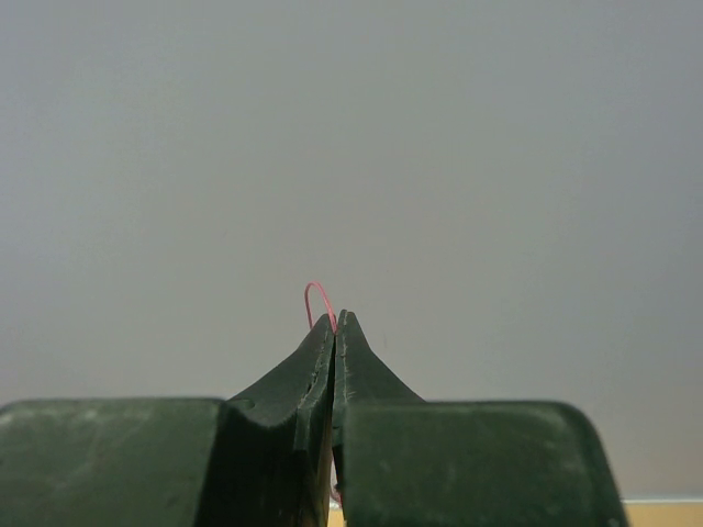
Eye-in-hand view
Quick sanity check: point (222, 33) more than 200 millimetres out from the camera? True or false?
True
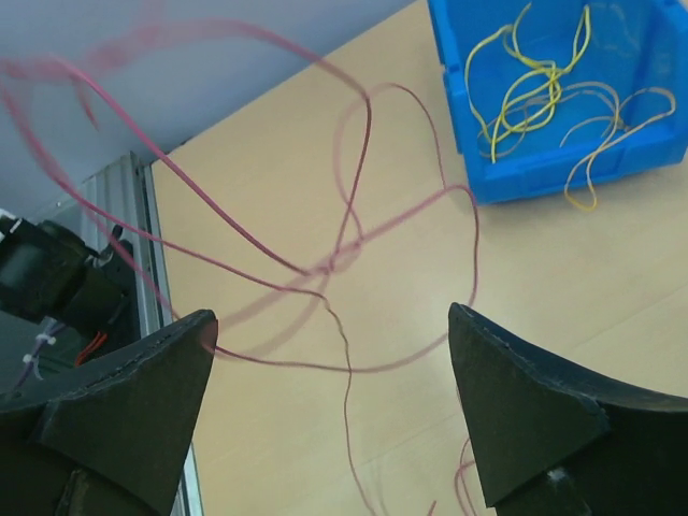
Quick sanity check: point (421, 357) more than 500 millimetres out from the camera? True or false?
False
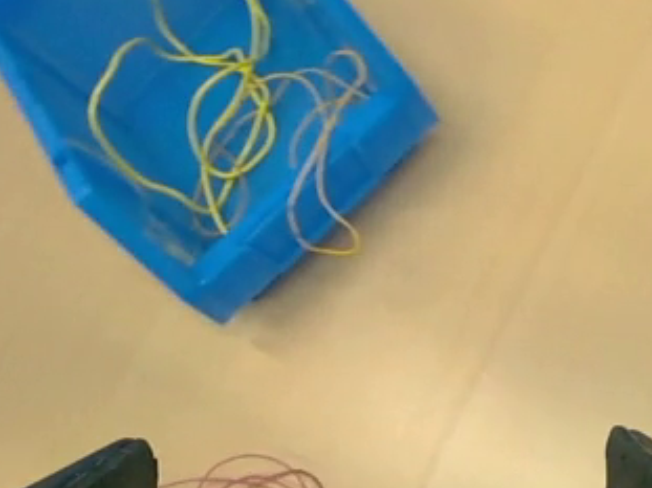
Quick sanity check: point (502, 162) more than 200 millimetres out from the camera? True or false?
True
